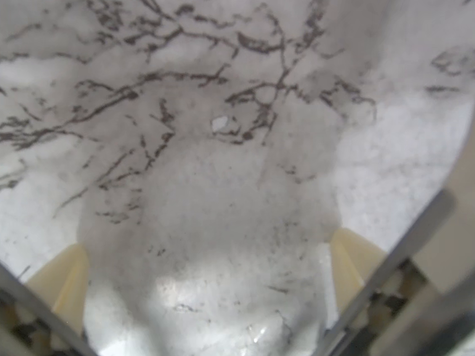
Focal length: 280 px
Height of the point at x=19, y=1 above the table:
0.0 centimetres
